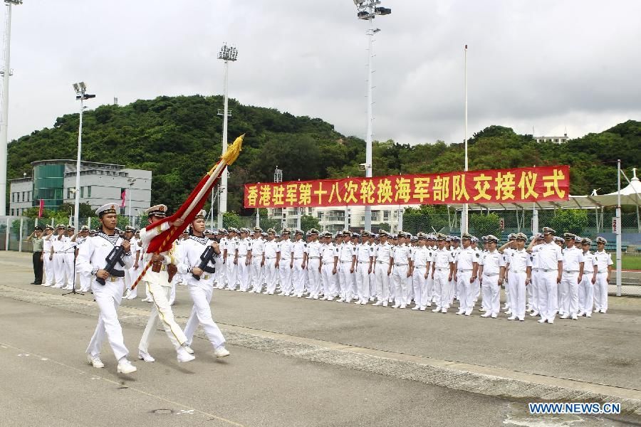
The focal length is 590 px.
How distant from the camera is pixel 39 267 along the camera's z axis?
64.6 ft

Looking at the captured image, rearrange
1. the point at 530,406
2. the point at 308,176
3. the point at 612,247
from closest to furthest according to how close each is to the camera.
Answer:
the point at 530,406, the point at 612,247, the point at 308,176

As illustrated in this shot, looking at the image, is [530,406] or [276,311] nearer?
[530,406]

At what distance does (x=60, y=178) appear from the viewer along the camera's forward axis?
7119 centimetres

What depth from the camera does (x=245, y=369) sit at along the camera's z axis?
24.5ft

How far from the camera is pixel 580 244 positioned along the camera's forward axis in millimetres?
13875

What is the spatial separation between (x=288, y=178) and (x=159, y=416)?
215 ft

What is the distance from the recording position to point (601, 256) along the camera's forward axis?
14164 mm

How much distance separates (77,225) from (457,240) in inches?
1061

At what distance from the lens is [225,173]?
39094mm

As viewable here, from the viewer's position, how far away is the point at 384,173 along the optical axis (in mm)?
62250

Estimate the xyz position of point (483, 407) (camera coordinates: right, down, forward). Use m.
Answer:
(1.66, 1.98, 5.99)

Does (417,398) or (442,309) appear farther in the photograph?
(442,309)

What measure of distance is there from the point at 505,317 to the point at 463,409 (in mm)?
7987

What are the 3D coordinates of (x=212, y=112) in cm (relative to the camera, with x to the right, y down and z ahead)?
(-1420, -1327, 7744)

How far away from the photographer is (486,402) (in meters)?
6.17

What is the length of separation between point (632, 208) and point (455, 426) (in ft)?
125

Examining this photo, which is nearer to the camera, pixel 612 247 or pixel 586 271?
pixel 586 271

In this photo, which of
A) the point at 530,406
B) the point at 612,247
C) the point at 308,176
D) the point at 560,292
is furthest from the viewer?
the point at 308,176

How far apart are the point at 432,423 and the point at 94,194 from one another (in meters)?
67.9

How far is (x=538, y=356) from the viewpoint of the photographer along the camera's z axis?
8.73 m

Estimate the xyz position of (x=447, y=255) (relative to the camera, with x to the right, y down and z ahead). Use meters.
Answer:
(3.13, 1.03, 14.48)

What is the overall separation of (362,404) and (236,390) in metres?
1.42
